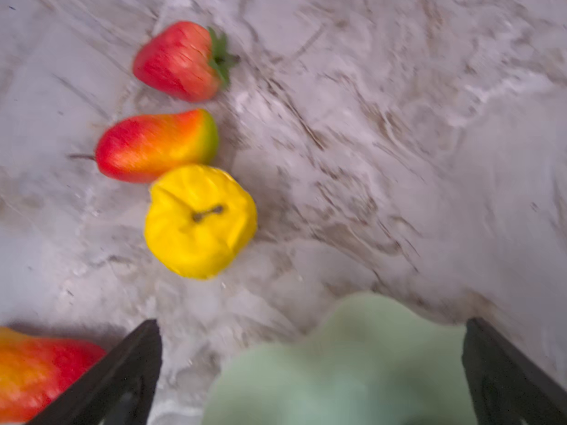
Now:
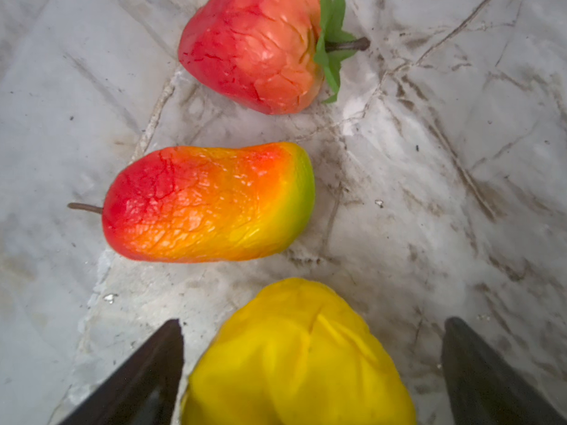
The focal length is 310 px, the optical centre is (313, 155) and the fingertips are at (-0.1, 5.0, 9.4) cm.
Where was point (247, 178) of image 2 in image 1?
[178, 125]
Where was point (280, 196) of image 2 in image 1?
[197, 133]
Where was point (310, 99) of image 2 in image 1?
[213, 90]
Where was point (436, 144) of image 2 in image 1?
[290, 113]
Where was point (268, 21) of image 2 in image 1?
[185, 48]
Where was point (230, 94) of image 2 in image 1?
[166, 89]
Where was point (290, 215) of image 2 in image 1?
[204, 142]
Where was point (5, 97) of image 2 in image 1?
[11, 103]
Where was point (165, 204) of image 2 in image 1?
[133, 141]
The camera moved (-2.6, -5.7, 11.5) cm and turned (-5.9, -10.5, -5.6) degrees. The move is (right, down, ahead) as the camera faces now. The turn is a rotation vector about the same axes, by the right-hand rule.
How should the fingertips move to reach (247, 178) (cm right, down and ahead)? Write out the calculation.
Match in image 1: (178, 125)
Lens distortion: small
Without the rotation = (178, 125) rotated by (5.9, 10.5, 5.6) degrees = (244, 85)
Shift in y = 85 - 178 = -93 px
Pixels from centre = 85 - 155 = -70 px
Depth = (focal length * move down - pixels from centre * move ahead) / shift = (310 * (-5.7) - (-70) * 11.5) / (-93) = (-1767 - (-805)) / (-93) = -962 / (-93) = 10.3 cm
Right of the camera = (x - centre x) * depth / focal length = (247 - 313) * 10.3 / 310 = -2.2 cm
Down from the camera = (y - centre y) * depth / focal length = (178 - 155) * 10.3 / 310 = 0.8 cm
From the fingertips = (right, down, depth) - fingertips = (-2.2, 0.8, 10.3) - (-0.1, 5.0, 9.4) = (-2.1, -4.2, 0.9) cm
Would the fingertips close on that exact spot? no
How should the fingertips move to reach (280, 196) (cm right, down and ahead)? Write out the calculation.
Match in image 1: (197, 133)
Lens distortion: small
Without the rotation = (197, 133) rotated by (5.9, 10.5, 5.6) degrees = (261, 94)
Shift in y = 94 - 196 = -102 px
Pixels from centre = 94 - 155 = -61 px
Depth = (focal length * move down - pixels from centre * move ahead) / shift = (310 * (-5.7) - (-61) * 11.5) / (-102) = (-1767 - (-701.5)) / (-102) = -1065.5 / (-102) = 10.4 cm
Right of the camera = (x - centre x) * depth / focal length = (280 - 313) * 10.4 / 310 = -1.1 cm
Down from the camera = (y - centre y) * depth / focal length = (196 - 155) * 10.4 / 310 = 1.4 cm
From the fingertips = (right, down, depth) - fingertips = (-1.1, 1.4, 10.4) - (-0.1, 5.0, 9.4) = (-1.0, -3.6, 1.0) cm
Would the fingertips close on that exact spot? no
